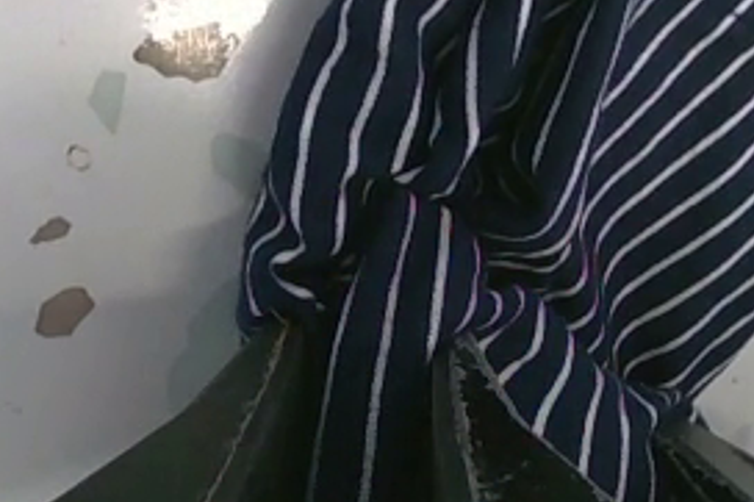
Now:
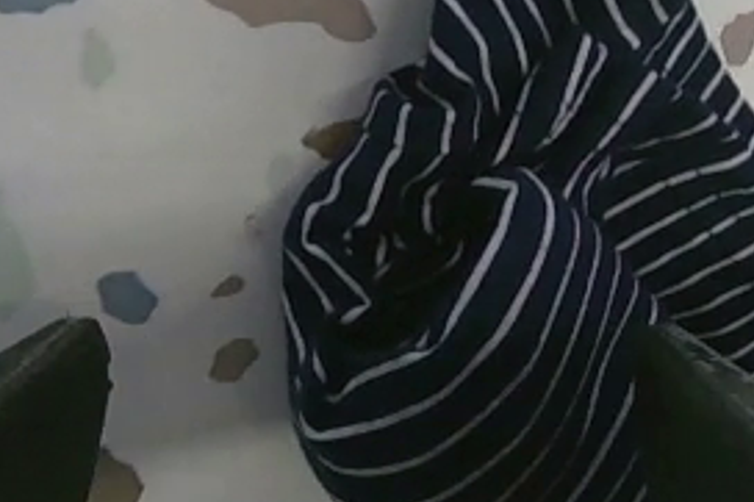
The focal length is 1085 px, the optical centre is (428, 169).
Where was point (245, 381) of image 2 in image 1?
[78, 336]
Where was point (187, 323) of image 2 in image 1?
[2, 273]
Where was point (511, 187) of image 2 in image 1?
moved
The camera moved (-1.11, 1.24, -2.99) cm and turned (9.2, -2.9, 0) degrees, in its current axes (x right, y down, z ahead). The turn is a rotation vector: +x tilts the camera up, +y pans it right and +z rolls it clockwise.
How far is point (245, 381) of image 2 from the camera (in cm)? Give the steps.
Same point in image 1: (78, 336)
Lens distortion: small
Without the rotation = (78, 336) rotated by (-9.2, 2.9, 0) degrees = (126, 516)
Shift in y = 516 - 381 = 135 px
Pixels from centre = 516 - 169 = 347 px
Depth = (focal length * move down - pixels from centre * move ahead) / shift = (1085 * 1.24 - 347 * (-2.99)) / 135 = (1345.4 - (-1037.53)) / 135 = 2382.93 / 135 = 17.7 cm
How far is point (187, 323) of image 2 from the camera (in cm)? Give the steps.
Same point in image 1: (2, 273)
Lens distortion: small
Without the rotation = (2, 273) rotated by (-9.2, 2.9, 0) degrees = (53, 450)
Shift in x = 53 - 187 = -134 px
Pixels from centre = 53 - 428 = -375 px
Depth = (focal length * move right - pixels from centre * move ahead) / shift = (1085 * (-1.11) - (-375) * (-2.99)) / (-134) = (-1204.35 - 1121.25) / (-134) = -2325.6 / (-134) = 17.4 cm
